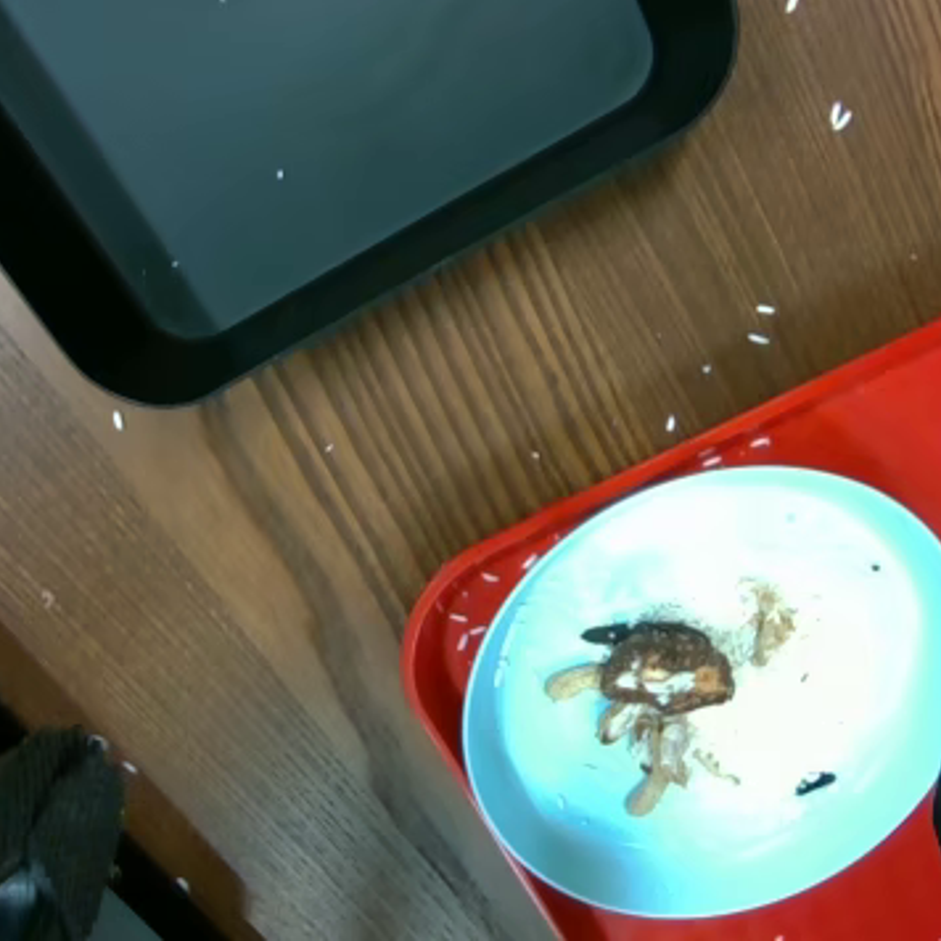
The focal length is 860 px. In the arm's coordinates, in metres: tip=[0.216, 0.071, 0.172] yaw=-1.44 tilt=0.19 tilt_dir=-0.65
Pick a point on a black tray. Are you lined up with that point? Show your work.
Black tray: at (342, 149)
Going straight down, the gripper lands at: (446, 386)
Error right in the picture ≈ -0.028 m
Error up in the picture ≈ 0.070 m
Picture right, in the arm's axes = (cos(yaw), sin(yaw)) = (cos(-1.44), sin(-1.44)) = (0.130, -0.991)
Picture up, in the arm's axes = (-sin(yaw), cos(yaw)) = (0.991, 0.130)
Move = error right × picture right + error up × picture up = -0.028 × (0.130, -0.991) + 0.070 × (0.991, 0.130) = (0.066, 0.037) m
Goal = tip + move = (0.216, 0.071) + (0.066, 0.037) = (0.282, 0.108) m
Distance to move = √(0.066² + 0.037²) = 0.076 m
Lined up (within 0.02 m)? 0.076 ≥ 0.02, so no
